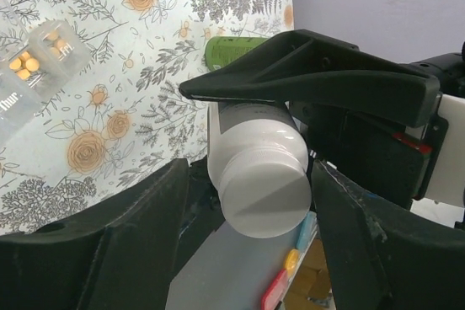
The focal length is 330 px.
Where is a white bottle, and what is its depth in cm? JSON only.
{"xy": [258, 152], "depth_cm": 13.8}
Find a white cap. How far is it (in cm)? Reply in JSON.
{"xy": [264, 189], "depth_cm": 13.8}
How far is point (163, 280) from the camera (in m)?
0.107
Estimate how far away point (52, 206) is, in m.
0.292
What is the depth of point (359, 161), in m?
0.190
